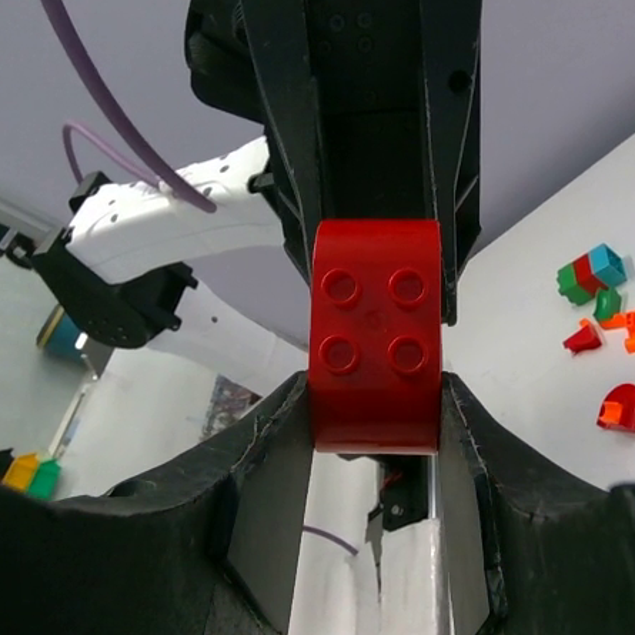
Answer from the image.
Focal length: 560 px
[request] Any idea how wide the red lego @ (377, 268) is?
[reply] 3.1 centimeters.
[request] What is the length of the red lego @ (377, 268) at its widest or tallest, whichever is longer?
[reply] 5.8 centimeters.
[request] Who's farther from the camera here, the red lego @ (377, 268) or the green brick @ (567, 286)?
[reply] The green brick.
